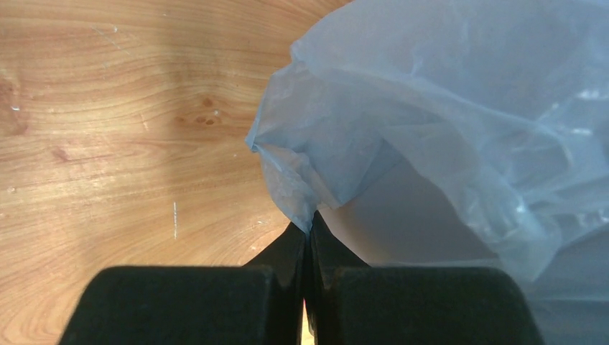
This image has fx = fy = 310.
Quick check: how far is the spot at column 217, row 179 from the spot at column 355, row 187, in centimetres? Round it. 9 centimetres
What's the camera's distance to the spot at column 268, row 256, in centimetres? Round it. 9 centimetres
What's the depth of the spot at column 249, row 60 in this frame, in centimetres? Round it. 19 centimetres
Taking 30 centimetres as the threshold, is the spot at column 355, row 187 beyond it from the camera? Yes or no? no
